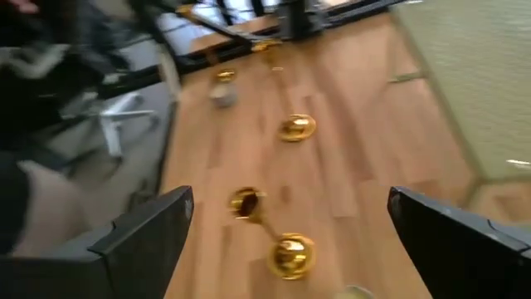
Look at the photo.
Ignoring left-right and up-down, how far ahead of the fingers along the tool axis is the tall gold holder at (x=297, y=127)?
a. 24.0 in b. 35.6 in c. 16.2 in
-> c
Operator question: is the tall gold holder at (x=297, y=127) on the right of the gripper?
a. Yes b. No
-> a
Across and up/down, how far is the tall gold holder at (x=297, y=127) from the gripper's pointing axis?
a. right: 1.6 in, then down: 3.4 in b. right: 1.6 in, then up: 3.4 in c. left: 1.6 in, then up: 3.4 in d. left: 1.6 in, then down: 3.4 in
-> a
